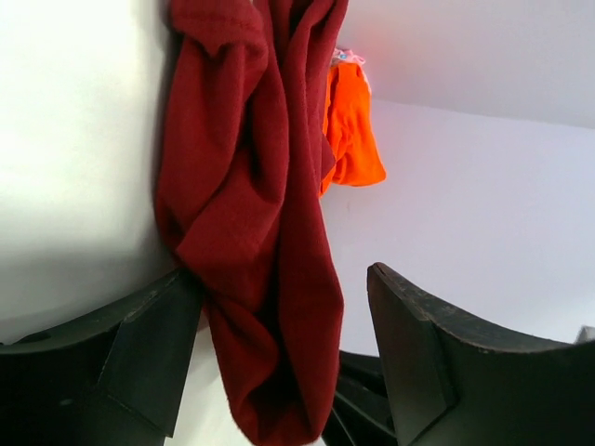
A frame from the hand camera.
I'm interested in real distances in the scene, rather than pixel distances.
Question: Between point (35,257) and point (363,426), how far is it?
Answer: ~0.188 meters

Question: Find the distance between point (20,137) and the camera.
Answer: ~0.073 meters

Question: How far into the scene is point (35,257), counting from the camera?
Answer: ~0.082 meters

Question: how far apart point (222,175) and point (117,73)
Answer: ~0.047 meters

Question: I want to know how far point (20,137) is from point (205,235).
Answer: ~0.063 meters

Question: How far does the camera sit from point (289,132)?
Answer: ~0.151 meters

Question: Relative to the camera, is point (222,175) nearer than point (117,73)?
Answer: no

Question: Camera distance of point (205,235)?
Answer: ~0.128 meters

